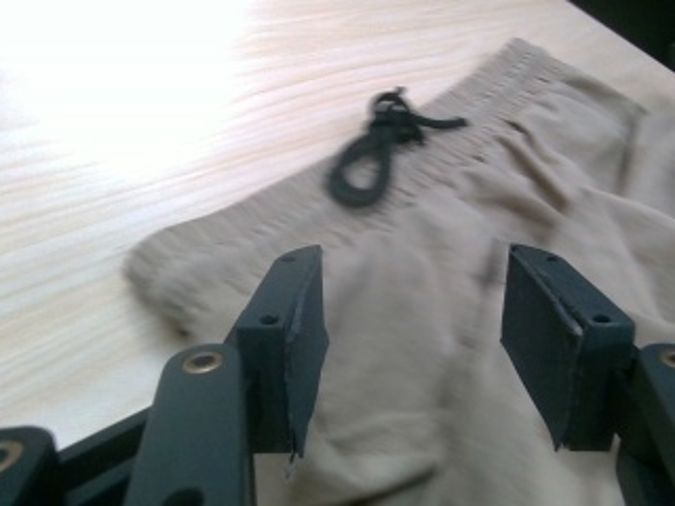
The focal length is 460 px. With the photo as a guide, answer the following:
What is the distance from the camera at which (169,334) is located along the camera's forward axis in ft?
0.549

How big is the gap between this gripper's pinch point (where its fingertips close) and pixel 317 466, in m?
0.063

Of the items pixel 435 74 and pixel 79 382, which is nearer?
pixel 79 382

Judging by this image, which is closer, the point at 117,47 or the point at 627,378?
the point at 627,378

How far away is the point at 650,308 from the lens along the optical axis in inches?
8.09

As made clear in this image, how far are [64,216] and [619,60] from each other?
559 millimetres

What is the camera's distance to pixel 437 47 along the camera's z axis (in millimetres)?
371

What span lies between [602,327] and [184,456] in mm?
60

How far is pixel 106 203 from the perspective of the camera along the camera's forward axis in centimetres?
19.2

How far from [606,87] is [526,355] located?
358 mm

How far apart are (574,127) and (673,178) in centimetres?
7.1

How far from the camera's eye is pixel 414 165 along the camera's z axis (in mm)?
244

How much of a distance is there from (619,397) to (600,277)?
167 mm

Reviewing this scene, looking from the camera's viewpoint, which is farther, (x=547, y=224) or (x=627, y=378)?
(x=547, y=224)

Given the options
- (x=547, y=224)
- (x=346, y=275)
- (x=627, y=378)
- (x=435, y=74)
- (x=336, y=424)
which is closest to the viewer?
(x=627, y=378)

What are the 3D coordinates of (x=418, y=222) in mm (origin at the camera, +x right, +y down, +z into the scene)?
(39, -14, 214)

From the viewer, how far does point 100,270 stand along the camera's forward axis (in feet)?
0.573

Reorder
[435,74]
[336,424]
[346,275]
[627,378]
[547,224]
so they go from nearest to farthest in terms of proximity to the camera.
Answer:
1. [627,378]
2. [336,424]
3. [346,275]
4. [547,224]
5. [435,74]

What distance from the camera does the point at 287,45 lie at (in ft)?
1.005

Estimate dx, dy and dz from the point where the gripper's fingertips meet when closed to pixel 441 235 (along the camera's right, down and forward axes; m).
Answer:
(0.030, -0.015, 0.099)

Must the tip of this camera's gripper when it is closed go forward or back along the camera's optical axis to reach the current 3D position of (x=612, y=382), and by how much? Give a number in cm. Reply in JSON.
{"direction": "back", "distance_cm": 4.4}

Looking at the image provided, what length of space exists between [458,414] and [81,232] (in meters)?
0.157

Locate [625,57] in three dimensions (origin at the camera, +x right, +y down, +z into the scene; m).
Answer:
(0.331, -0.224, 0.498)

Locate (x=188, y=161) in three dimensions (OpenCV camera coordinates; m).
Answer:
(-0.069, -0.043, 0.218)

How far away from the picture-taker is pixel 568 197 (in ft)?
0.794

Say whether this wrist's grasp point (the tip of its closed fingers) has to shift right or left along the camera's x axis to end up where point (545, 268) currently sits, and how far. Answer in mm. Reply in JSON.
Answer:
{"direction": "right", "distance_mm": 22}

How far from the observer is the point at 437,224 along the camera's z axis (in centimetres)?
21.5
